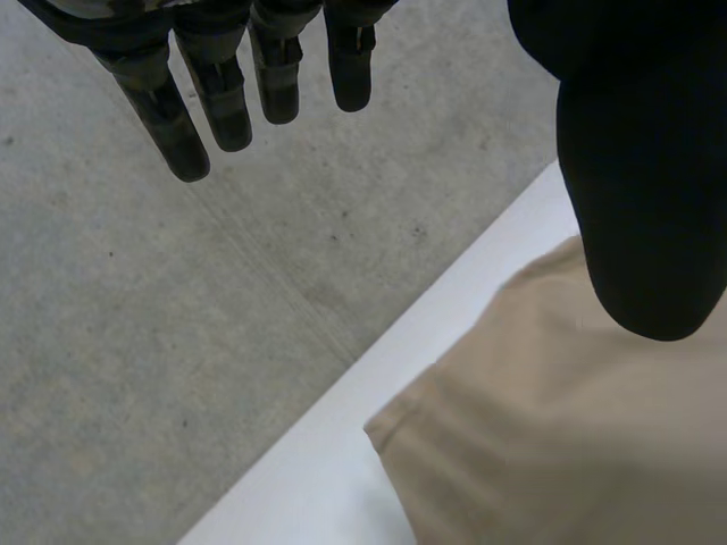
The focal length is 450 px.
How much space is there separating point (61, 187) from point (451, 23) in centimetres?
64.9

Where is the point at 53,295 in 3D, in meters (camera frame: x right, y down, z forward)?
(-0.365, 0.023, 0.519)

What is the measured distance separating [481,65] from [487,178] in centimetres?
20.4

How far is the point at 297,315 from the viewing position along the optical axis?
2.016 ft

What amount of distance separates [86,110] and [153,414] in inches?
15.27

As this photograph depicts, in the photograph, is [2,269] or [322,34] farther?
[322,34]

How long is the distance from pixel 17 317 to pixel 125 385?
141mm

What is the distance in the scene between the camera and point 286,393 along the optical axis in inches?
23.55

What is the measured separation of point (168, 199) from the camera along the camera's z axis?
0.575 meters

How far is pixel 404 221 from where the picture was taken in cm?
68.6

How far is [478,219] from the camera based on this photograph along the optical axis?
73.2cm

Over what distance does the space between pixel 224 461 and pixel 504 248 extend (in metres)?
0.451

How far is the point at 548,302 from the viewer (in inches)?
13.87

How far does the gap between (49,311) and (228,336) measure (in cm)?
20.5

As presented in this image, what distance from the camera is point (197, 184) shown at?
1.931 ft

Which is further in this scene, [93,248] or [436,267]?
[436,267]

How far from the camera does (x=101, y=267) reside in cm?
53.9

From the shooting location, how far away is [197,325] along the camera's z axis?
0.570 m

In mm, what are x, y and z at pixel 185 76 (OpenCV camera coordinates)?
(-241, -269, 596)

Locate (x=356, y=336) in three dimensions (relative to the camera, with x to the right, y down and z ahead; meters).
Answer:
(-0.012, 0.087, 0.640)

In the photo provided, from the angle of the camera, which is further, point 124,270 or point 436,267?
point 436,267
